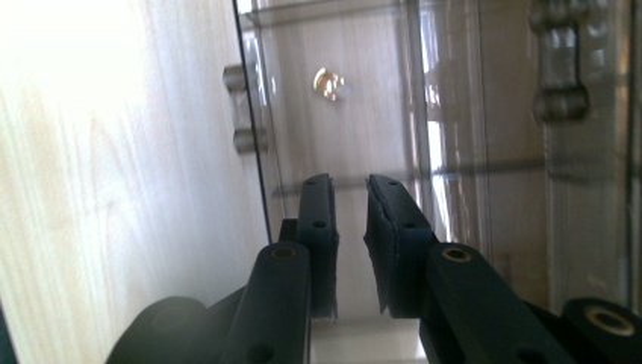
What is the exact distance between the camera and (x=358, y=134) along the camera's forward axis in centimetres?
14.6

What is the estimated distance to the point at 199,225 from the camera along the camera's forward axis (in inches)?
6.21

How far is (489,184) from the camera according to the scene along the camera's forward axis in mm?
146

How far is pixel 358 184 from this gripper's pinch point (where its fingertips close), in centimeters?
3.9

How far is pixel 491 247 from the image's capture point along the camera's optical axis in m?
0.151

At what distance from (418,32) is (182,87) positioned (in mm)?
106

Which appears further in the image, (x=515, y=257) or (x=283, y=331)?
(x=515, y=257)

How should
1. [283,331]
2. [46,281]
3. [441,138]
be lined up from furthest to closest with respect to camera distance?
[46,281] > [441,138] > [283,331]

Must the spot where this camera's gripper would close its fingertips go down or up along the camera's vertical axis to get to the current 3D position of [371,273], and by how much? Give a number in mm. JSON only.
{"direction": "down", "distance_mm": 37}

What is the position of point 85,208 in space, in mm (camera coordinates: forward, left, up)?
(160, 115, -13)

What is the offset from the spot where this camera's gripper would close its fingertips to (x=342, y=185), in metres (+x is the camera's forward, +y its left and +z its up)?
(0.038, -0.001, 0.005)

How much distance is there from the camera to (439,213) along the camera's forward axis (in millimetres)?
150

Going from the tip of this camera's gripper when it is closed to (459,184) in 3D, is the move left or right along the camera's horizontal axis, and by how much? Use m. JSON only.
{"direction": "right", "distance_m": 0.053}

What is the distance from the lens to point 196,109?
149 millimetres

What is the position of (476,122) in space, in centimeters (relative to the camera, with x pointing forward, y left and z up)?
(14.2, -6.8, 2.6)

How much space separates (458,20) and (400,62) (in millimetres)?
28

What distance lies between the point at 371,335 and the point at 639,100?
13.8 cm

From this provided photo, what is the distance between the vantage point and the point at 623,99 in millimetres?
79

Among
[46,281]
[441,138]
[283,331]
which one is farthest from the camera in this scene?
[46,281]

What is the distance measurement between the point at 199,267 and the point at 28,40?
0.129 m

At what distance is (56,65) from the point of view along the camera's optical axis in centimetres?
14.9

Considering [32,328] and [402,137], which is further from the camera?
[32,328]

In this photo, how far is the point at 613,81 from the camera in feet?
0.265

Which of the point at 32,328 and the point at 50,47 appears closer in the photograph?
the point at 50,47

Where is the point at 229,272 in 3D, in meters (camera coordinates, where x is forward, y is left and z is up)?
(0.161, 0.045, -0.044)

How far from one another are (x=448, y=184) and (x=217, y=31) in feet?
0.402
